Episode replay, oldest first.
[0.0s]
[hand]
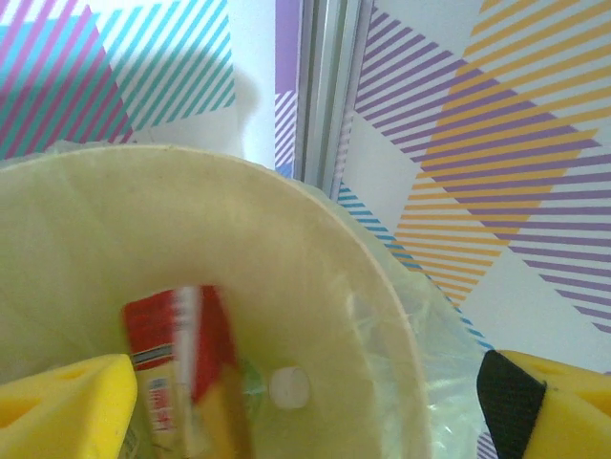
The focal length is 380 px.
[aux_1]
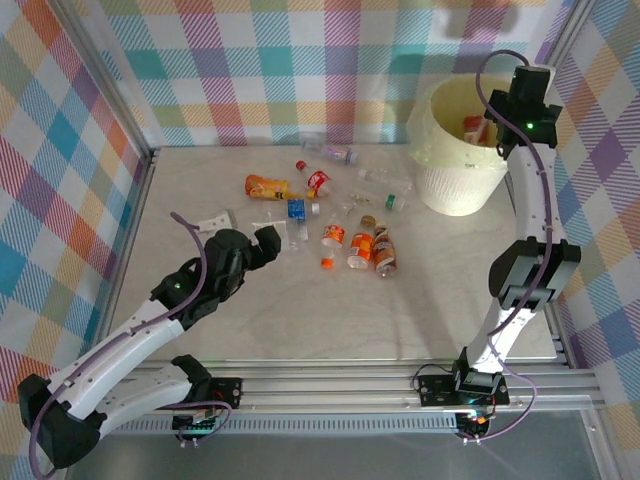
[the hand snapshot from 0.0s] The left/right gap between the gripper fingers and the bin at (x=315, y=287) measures 0.7 centimetres to the right.
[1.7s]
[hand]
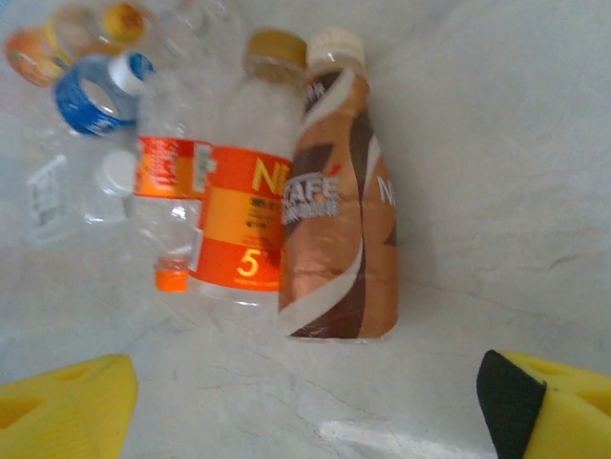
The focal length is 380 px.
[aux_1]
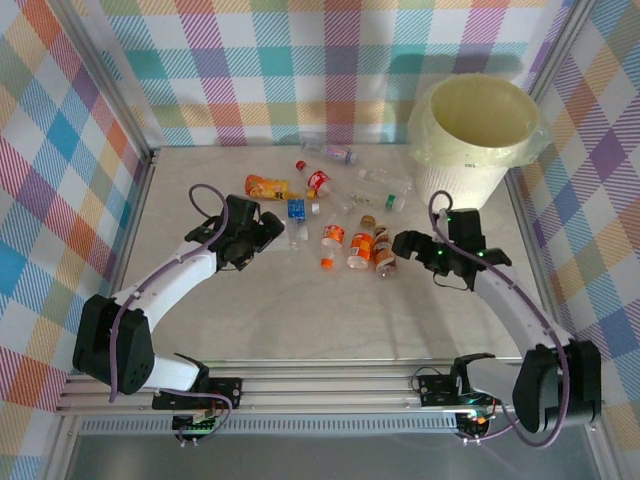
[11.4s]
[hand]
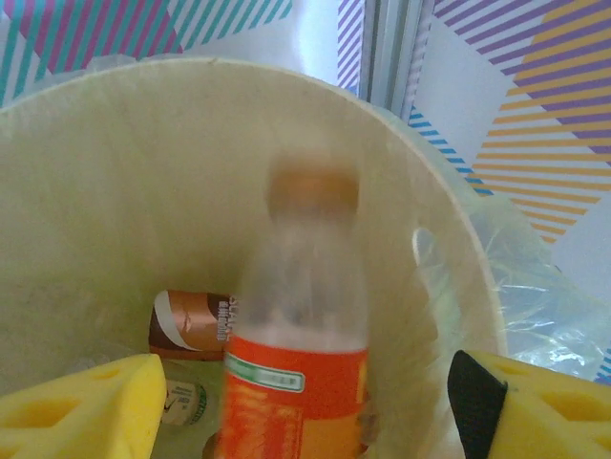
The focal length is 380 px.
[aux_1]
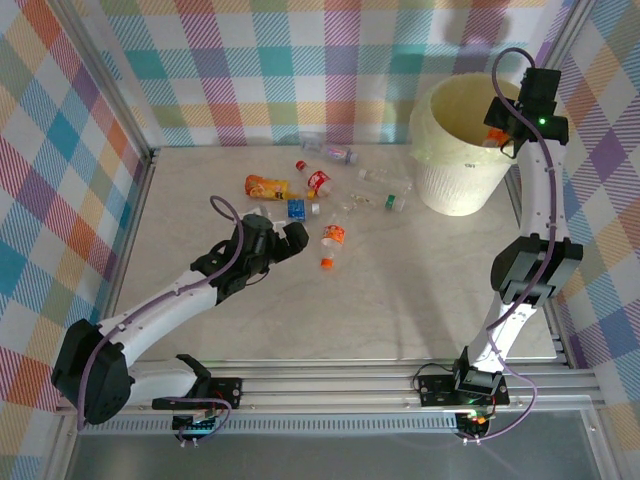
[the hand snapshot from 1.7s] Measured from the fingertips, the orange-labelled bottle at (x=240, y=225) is 12.0 centimetres away.
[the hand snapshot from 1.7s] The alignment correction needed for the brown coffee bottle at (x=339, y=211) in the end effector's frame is 1.5 centimetres to the right and 0.6 centimetres up.
